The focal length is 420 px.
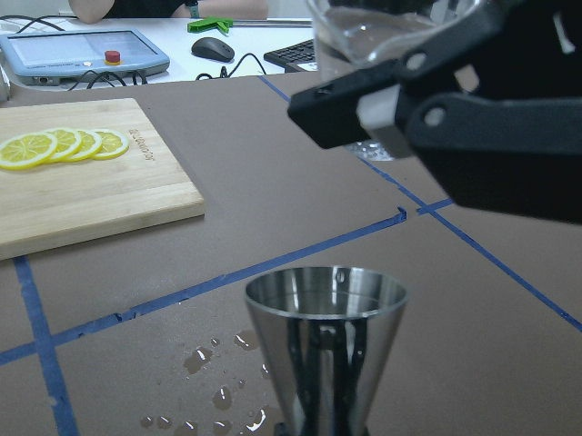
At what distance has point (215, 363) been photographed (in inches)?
11.56

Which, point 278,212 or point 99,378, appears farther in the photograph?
point 278,212

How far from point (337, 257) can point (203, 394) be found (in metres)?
0.18

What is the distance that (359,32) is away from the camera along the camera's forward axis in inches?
4.86

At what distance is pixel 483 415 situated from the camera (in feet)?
0.97

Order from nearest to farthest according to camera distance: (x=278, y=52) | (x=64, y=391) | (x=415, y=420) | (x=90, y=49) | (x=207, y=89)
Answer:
(x=64, y=391) < (x=415, y=420) < (x=207, y=89) < (x=90, y=49) < (x=278, y=52)

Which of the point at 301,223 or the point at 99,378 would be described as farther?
the point at 301,223

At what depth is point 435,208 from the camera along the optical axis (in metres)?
0.49

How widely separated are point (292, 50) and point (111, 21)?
0.50 m

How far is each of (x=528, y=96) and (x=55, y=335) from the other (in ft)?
1.02

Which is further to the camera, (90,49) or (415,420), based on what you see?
(90,49)

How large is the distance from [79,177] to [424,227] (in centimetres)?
35.4

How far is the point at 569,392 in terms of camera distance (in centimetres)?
32.1

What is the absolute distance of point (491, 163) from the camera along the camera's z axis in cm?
8.1

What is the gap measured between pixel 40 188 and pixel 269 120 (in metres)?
0.32

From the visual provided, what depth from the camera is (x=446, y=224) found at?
469 mm

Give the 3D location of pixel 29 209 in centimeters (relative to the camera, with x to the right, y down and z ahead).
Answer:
(-22.3, -0.9, 35.9)

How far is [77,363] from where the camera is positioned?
0.910 feet

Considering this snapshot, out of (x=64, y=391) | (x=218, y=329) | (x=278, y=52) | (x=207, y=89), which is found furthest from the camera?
(x=278, y=52)

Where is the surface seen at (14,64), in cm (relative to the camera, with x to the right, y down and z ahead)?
(-51.8, -29.1, 78.5)

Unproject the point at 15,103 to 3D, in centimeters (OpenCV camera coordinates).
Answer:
(-33.5, -14.3, 51.1)

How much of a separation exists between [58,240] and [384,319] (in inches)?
12.50

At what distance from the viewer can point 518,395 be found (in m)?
0.31
